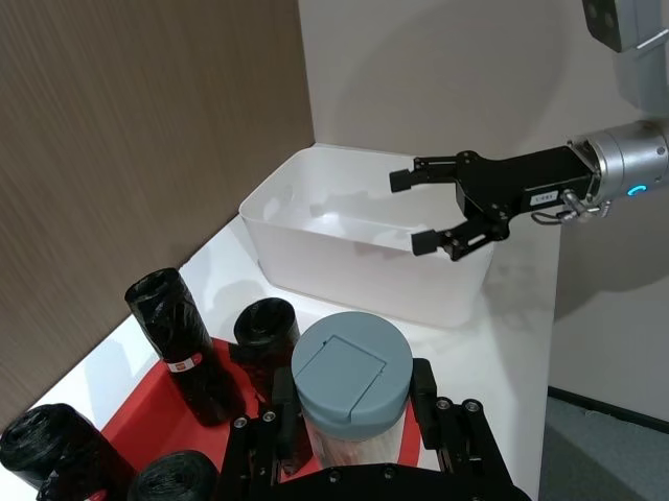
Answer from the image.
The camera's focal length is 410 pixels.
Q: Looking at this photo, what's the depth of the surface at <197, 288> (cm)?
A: approx. 57.5 centimetres
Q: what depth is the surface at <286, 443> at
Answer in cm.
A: approx. 16.1 centimetres
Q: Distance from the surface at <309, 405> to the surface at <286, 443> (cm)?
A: approx. 1.6 centimetres
